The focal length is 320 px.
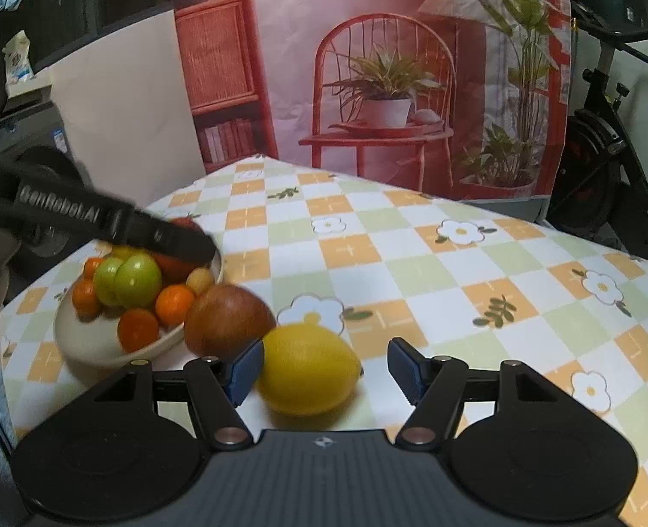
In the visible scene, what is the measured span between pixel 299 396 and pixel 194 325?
0.083 m

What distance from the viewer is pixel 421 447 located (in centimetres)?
5.2

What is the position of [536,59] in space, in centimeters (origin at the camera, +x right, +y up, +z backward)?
(68.5, 65.7, -70.1)

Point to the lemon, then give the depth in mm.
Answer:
(307,368), 162 mm

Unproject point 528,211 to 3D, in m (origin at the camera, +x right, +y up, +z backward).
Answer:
(0.799, 0.201, -1.052)

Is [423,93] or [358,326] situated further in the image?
[423,93]

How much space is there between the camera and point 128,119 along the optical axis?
3.097ft

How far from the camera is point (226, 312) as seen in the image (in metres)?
0.188

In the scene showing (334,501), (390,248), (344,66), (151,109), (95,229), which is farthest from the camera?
(151,109)

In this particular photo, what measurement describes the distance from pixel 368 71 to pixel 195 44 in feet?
1.482

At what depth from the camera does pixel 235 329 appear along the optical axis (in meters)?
0.186

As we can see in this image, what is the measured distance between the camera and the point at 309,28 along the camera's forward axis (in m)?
0.637

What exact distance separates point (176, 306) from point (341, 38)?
754 mm

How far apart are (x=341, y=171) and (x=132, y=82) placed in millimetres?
841

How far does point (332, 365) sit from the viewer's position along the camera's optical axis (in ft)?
0.545

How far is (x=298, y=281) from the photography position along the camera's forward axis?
0.294 metres

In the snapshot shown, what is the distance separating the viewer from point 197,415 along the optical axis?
0.063 metres

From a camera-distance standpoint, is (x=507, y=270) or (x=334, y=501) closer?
(x=334, y=501)

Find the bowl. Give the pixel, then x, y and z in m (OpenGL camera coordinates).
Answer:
(90, 338), at (-0.224, -0.072, -0.240)
